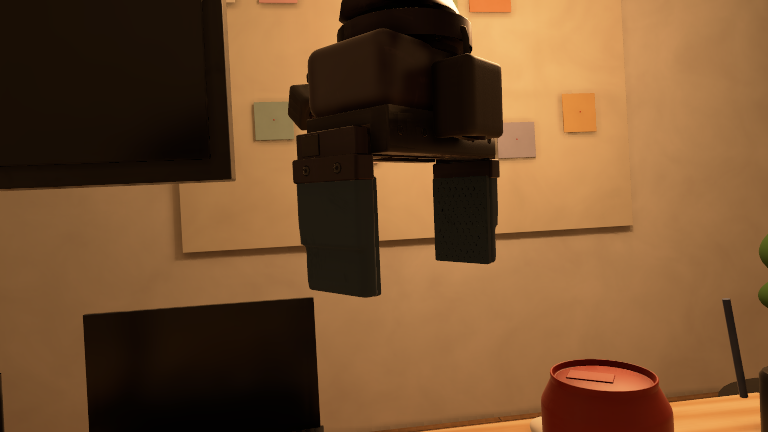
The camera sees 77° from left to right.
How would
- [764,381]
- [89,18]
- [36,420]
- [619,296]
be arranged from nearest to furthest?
[89,18]
[764,381]
[36,420]
[619,296]

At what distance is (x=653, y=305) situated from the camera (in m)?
2.645

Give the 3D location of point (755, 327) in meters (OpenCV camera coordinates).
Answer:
(2.081, 0.625, 2.730)

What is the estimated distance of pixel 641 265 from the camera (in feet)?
8.653

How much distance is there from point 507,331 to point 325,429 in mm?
1042

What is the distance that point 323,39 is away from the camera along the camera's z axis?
236.2cm

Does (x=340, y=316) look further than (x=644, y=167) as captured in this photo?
No

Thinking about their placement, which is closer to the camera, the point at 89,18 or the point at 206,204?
the point at 89,18

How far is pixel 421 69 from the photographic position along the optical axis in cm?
22.1

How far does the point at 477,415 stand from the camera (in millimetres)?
2507

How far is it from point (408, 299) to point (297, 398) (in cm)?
174.5

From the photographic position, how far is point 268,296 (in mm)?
2368

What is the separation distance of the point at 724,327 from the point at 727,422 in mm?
2436

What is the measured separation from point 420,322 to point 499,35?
1.514 metres

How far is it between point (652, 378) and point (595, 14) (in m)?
2.738

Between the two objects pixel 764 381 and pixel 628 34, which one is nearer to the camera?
pixel 764 381

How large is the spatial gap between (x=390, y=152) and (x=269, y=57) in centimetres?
230.5

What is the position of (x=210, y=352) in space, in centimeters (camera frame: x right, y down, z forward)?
(-25.8, 20.3, 72.5)

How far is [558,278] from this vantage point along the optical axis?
2.572m

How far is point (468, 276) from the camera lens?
2.505 m

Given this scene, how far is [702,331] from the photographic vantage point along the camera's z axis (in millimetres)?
2685

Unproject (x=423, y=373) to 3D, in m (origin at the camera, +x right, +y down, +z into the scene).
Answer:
(0.200, 0.798, 2.470)

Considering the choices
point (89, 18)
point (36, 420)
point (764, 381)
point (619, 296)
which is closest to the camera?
point (89, 18)
